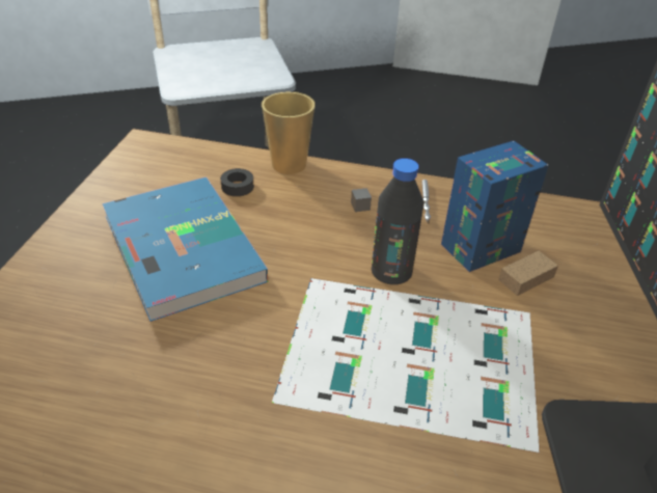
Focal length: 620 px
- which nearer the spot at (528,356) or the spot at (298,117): the spot at (528,356)
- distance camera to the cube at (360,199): 964 mm
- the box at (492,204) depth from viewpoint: 808 mm
